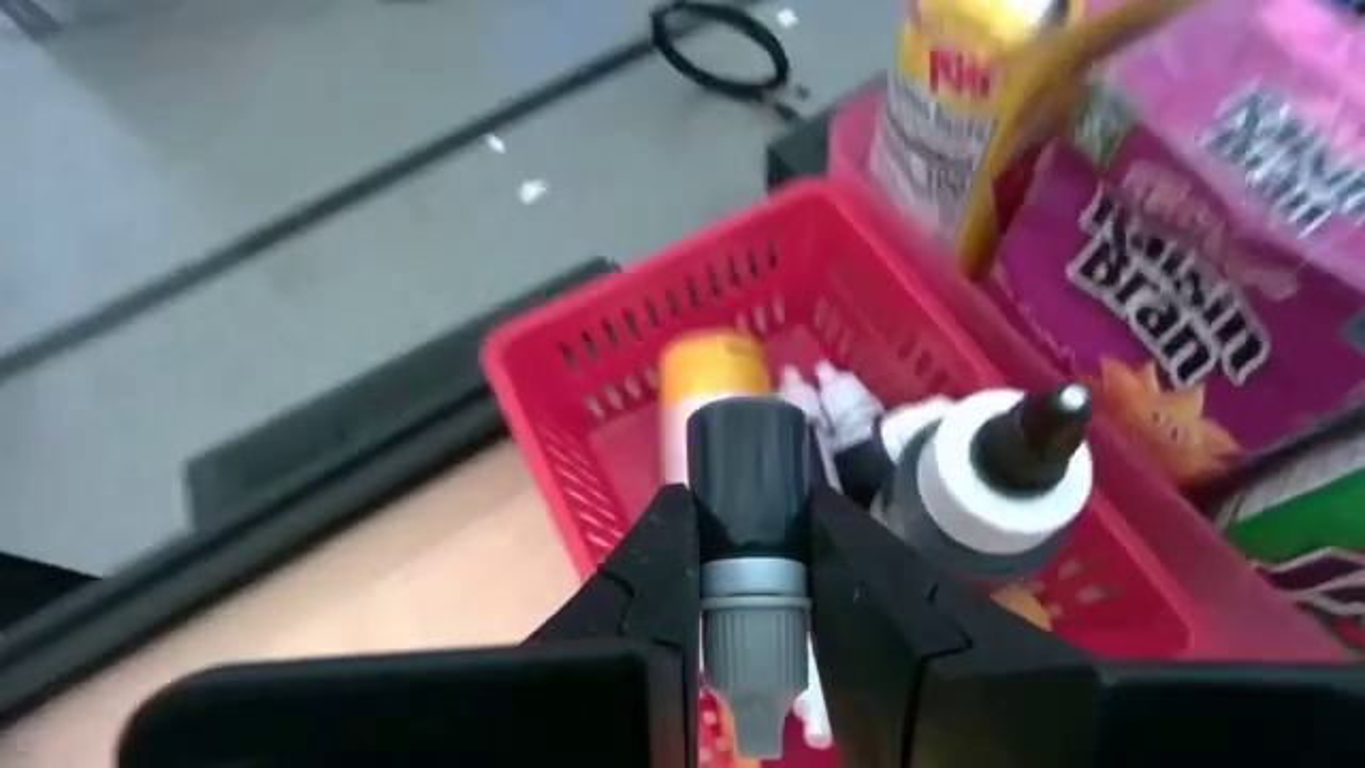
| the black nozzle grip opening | 1.3 cm |
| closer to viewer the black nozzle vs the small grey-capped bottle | the small grey-capped bottle |
